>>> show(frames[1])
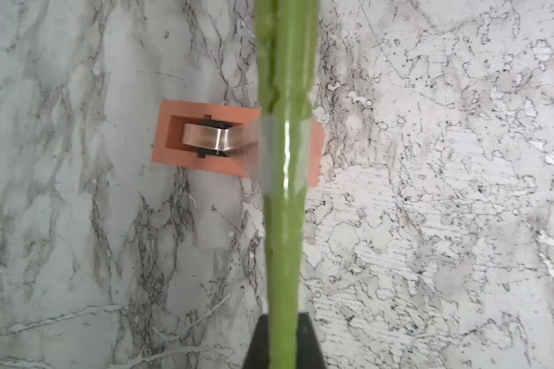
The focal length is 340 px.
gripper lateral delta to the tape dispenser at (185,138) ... Left by 6 cm.
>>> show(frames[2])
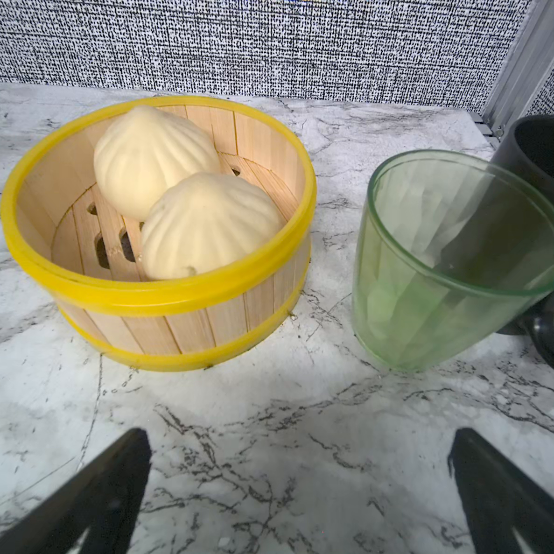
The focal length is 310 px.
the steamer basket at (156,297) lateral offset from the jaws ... Left by 6 cm.
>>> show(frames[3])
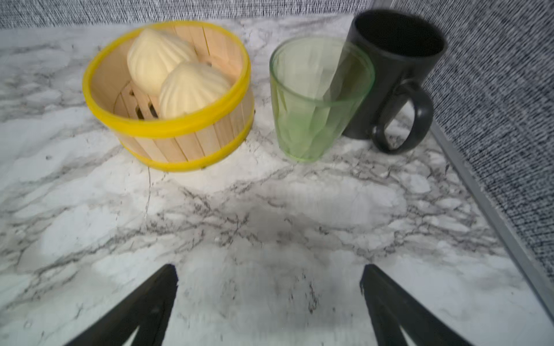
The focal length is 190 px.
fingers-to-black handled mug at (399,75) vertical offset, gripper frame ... Up by 8 cm.
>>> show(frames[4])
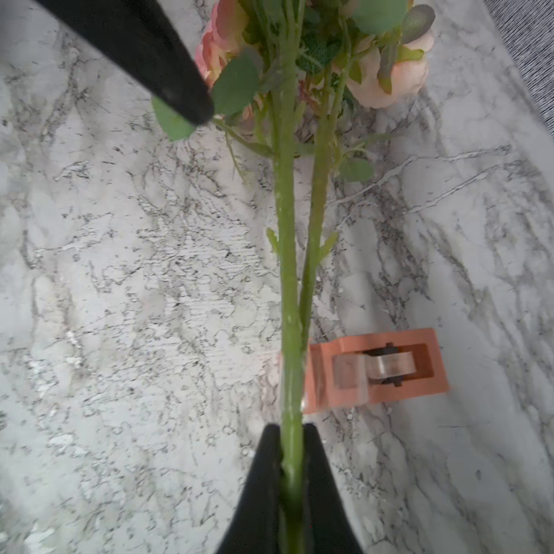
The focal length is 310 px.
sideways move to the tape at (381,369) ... Right by 6 cm.
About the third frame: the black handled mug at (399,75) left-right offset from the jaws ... Right by 11 cm.
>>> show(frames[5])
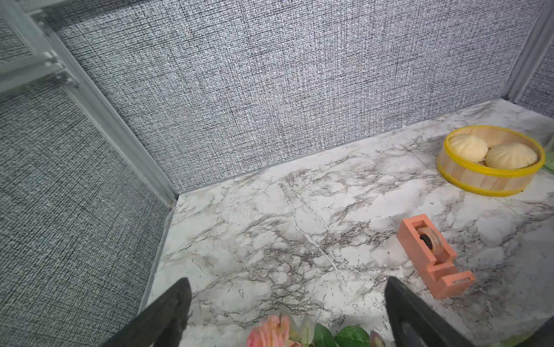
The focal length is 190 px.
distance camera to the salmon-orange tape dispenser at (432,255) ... 30 cm.
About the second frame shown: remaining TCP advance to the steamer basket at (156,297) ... 5 cm.
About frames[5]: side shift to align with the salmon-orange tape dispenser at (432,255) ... Right by 23 cm.
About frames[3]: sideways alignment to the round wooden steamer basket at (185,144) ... Left by 8 cm.
